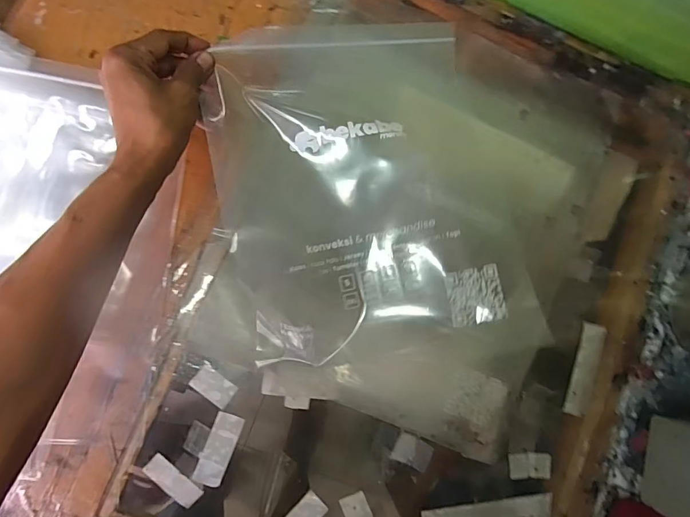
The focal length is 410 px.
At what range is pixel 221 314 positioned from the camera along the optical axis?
41.4 cm

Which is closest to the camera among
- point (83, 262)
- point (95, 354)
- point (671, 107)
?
point (83, 262)

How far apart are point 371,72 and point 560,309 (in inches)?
12.98

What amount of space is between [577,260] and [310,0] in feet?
1.33

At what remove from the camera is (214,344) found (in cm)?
41.2

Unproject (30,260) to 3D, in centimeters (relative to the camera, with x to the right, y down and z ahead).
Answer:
(-20.7, 0.1, 27.0)

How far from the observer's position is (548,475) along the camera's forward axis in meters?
0.43

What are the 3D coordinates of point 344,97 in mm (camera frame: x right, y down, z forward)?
(-1, -176, 447)

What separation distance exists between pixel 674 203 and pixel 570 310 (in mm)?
177

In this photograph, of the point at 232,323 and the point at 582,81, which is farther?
the point at 582,81

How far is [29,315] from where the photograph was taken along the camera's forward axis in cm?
26.1

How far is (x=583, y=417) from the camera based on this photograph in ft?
1.45

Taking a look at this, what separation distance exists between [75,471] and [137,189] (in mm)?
277

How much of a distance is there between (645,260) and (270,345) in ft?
1.39

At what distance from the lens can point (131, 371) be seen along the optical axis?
0.40 m

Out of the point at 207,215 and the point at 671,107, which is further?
the point at 671,107

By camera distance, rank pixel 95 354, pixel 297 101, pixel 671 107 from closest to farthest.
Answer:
pixel 95 354 < pixel 297 101 < pixel 671 107

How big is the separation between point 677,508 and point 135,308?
559mm

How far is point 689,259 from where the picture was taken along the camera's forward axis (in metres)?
0.46

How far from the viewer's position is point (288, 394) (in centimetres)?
41.6

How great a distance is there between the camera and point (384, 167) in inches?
16.12

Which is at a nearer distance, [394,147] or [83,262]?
[83,262]

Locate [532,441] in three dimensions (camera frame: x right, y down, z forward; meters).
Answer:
(0.199, 0.195, 0.437)
